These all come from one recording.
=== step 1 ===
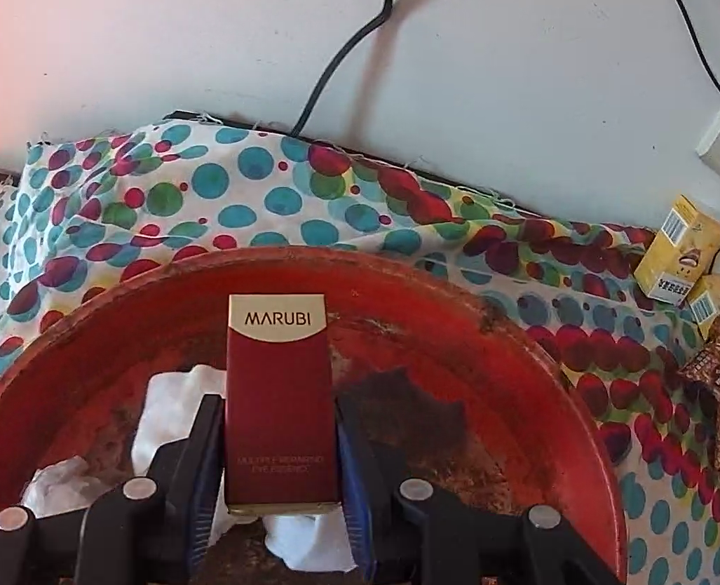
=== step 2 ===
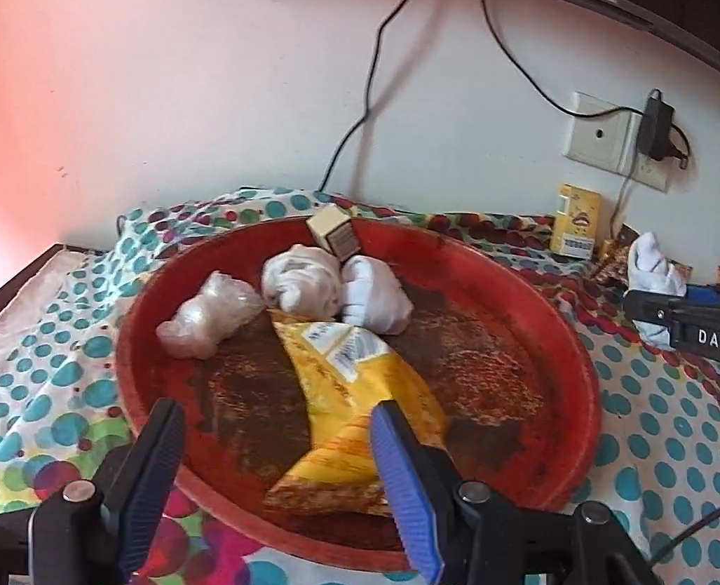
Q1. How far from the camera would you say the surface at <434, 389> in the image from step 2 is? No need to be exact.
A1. 0.29 m

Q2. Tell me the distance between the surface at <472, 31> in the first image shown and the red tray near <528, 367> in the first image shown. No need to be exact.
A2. 0.20 m

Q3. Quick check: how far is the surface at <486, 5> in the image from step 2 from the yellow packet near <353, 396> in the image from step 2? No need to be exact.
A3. 0.45 m

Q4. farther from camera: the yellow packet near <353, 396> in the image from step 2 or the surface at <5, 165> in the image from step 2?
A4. the surface at <5, 165> in the image from step 2

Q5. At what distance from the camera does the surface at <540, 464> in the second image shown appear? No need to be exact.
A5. 0.24 m

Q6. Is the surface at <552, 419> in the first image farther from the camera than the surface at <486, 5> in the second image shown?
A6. no

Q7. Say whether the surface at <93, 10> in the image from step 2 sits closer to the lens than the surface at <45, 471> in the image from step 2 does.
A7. no

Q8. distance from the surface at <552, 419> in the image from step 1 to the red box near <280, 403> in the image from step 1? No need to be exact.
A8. 0.17 m

